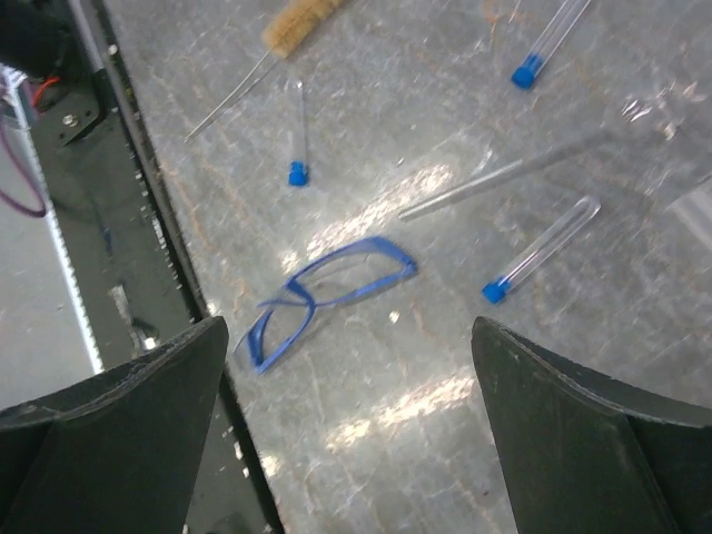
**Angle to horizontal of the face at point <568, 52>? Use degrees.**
0

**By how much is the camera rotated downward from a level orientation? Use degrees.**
69

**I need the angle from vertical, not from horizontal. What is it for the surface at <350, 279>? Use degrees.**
89

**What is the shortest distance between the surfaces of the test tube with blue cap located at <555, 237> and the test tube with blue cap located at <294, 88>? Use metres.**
0.154

